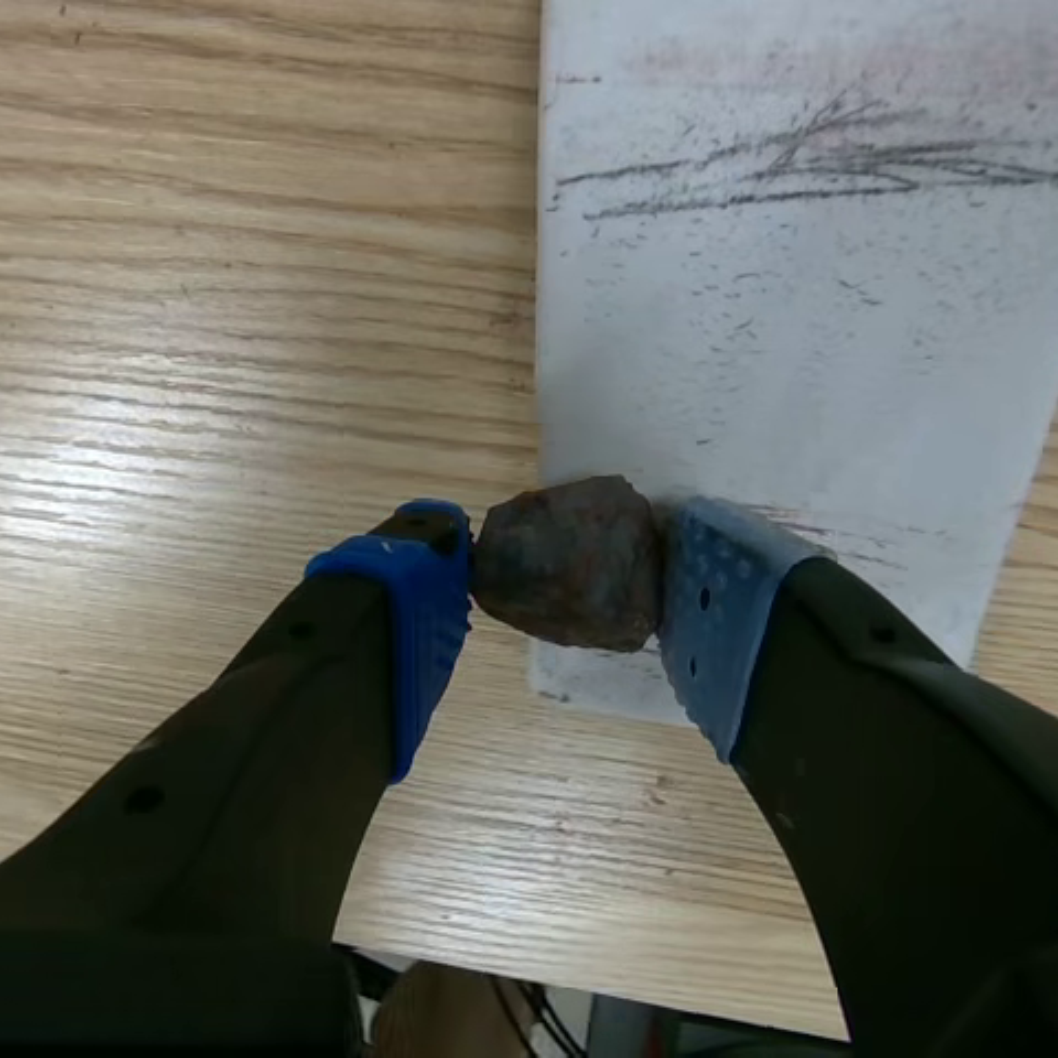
the mineral, width -> 3.0 cm
Tell me the distance from the viewpoint to the white streak plate. -> 9.9 cm
Find the depth of the desk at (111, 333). -> 13.3 cm
